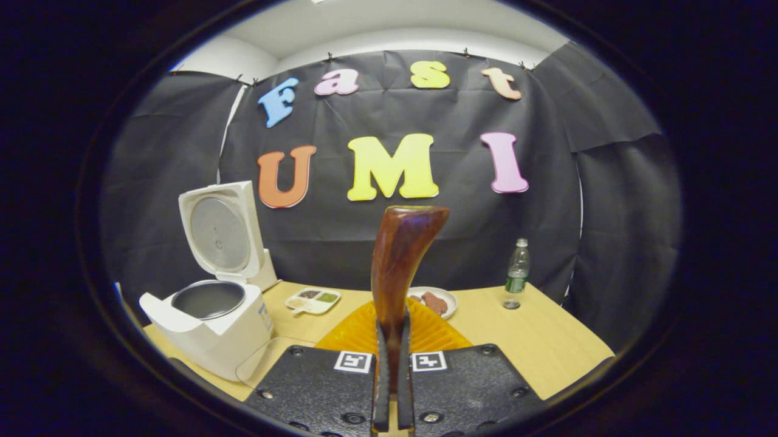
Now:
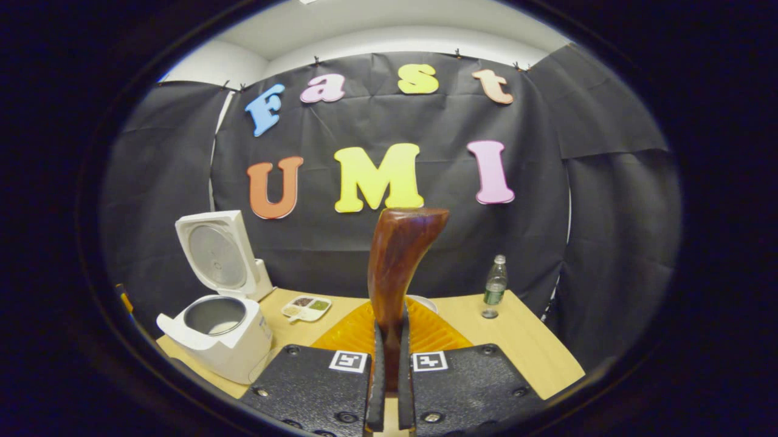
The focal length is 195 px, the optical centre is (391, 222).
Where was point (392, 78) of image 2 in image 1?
[405, 74]
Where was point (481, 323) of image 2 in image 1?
[504, 313]
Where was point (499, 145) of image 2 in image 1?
[511, 137]
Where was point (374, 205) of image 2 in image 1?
[388, 193]
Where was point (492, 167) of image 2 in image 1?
[505, 158]
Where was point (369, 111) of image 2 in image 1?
[383, 103]
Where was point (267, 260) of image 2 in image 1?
[273, 251]
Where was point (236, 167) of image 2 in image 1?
[246, 157]
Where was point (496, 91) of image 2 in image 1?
[505, 88]
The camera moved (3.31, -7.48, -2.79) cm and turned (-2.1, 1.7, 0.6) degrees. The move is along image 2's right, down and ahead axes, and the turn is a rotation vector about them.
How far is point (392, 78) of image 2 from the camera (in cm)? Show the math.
Match in image 1: (405, 74)
Lens distortion: too large to triangulate
Estimated depth: about 69.0 cm
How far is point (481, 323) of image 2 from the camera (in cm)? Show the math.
Match in image 1: (504, 313)
Lens distortion: too large to triangulate
Estimated depth: about 47.3 cm
